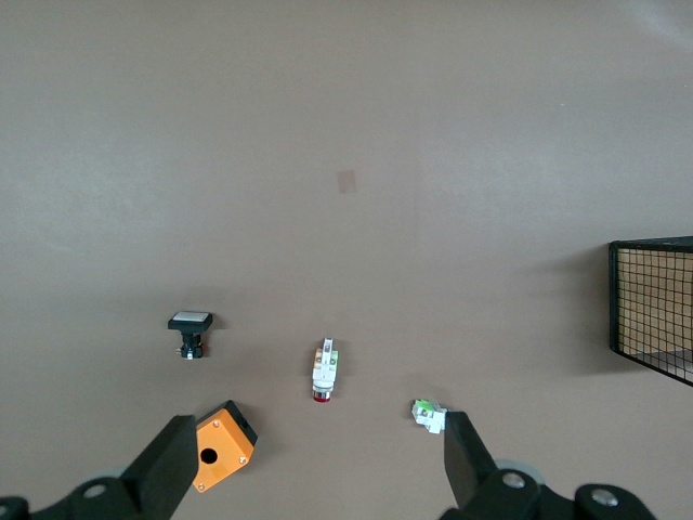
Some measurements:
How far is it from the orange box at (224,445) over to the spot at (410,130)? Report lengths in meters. 0.476 meters
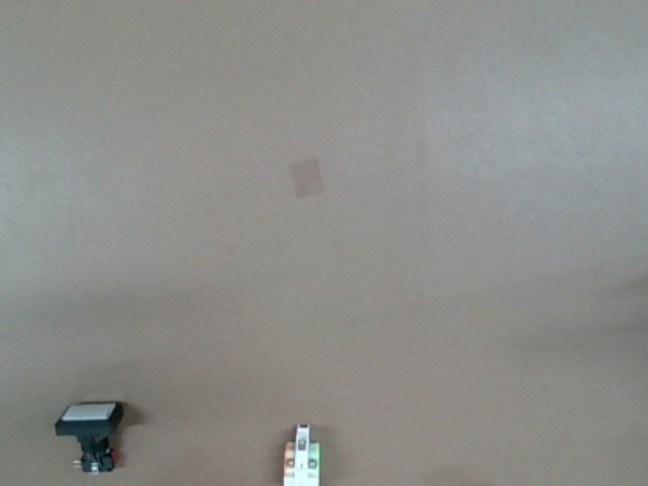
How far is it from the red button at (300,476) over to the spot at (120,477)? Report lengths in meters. 0.172 meters
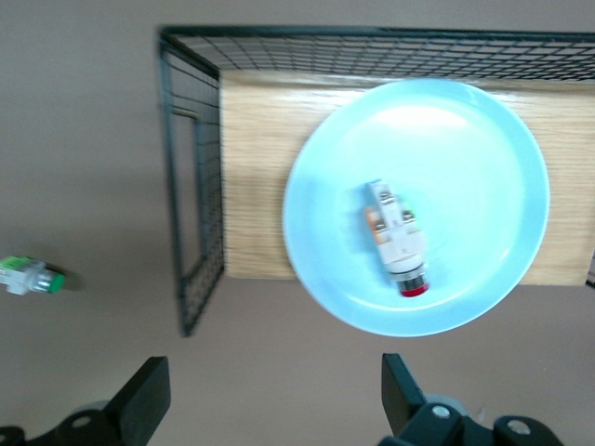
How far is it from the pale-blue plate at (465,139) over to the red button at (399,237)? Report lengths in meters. 0.087 meters
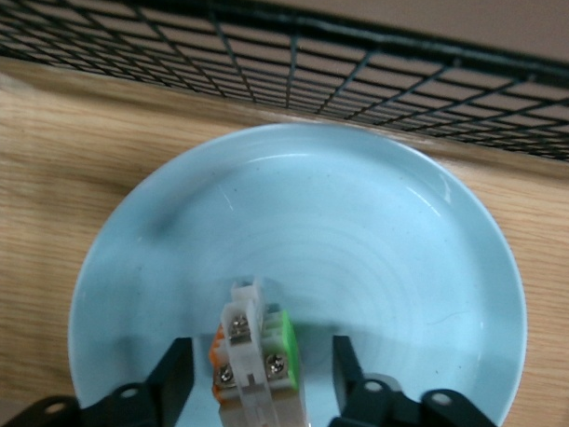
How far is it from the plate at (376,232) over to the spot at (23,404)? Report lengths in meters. 0.181 meters
